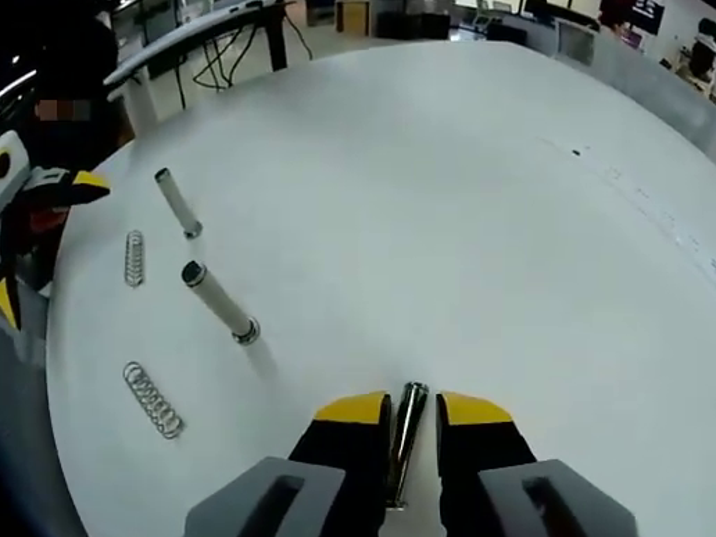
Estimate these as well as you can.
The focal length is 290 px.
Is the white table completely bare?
No, there are several small parts lying on it.
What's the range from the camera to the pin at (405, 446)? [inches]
4.3
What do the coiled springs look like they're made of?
They appear to be made of metal wire.
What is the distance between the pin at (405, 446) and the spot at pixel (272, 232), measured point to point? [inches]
6.2
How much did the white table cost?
Can't tell from the photo.
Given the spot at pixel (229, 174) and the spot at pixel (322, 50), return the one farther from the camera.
spot at pixel (322, 50)
